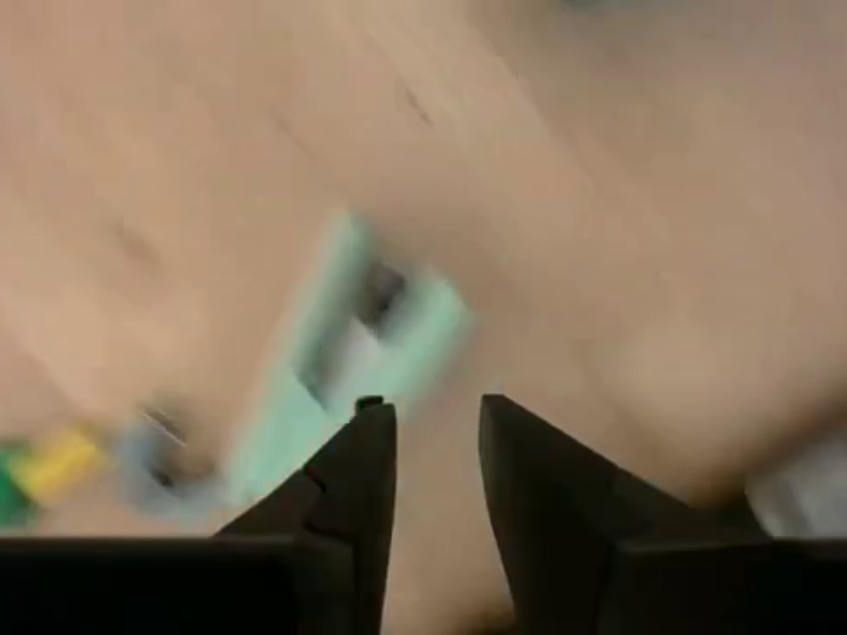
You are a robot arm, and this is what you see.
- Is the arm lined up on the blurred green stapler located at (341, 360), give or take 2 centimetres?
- no
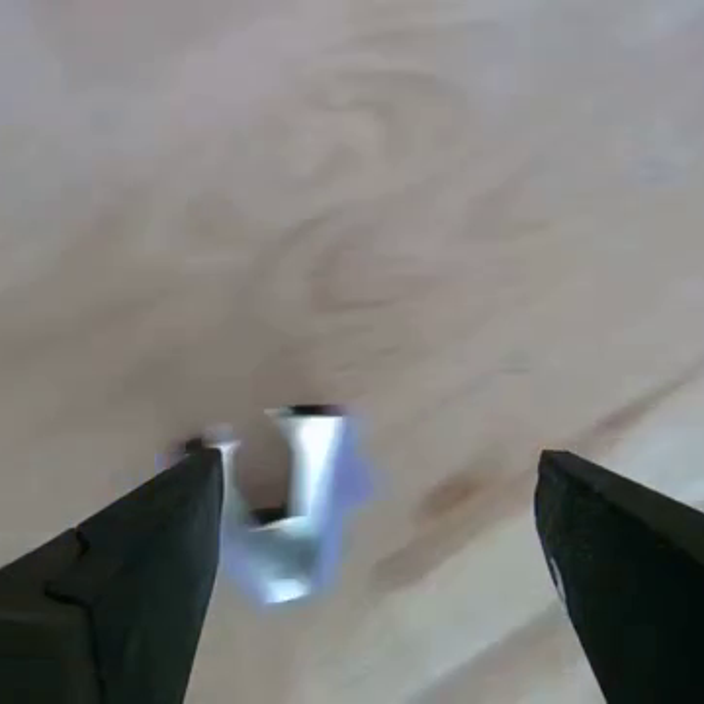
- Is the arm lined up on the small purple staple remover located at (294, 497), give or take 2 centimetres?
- no
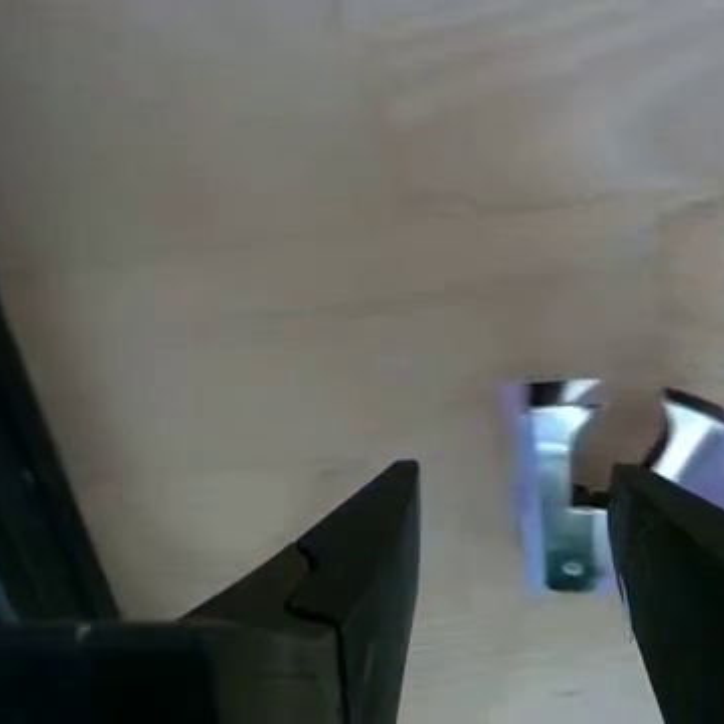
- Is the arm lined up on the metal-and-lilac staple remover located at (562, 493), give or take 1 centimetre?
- no
